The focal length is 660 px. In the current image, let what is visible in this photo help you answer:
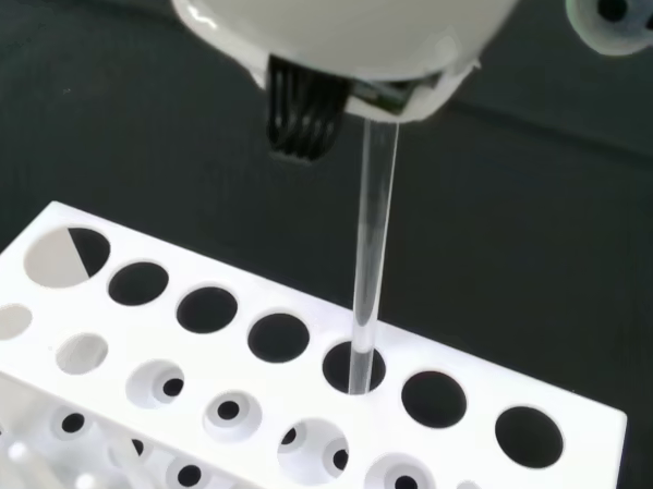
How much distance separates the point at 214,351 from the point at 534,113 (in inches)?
12.32

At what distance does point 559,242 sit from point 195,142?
232 mm

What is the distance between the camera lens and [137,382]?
9.26 inches

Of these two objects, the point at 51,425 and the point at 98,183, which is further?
the point at 98,183

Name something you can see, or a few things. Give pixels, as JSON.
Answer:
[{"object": "clear glass rod", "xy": [372, 261]}]

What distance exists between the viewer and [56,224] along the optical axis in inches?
10.52

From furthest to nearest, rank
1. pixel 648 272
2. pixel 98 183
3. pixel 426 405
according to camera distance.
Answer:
pixel 98 183
pixel 648 272
pixel 426 405

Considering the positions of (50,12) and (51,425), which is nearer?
(51,425)

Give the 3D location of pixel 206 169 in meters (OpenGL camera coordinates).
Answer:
(-0.074, 0.047, -0.413)

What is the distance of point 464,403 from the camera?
22.3 cm

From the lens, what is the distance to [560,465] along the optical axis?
0.207 meters

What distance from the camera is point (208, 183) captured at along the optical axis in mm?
406

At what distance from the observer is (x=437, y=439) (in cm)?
21.2

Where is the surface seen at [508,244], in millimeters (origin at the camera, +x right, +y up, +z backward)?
(104, 0, -380)

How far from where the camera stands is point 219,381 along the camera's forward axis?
0.738 feet

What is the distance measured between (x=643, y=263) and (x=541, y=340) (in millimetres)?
86

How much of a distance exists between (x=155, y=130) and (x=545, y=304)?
10.36 inches

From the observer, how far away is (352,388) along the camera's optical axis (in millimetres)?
222
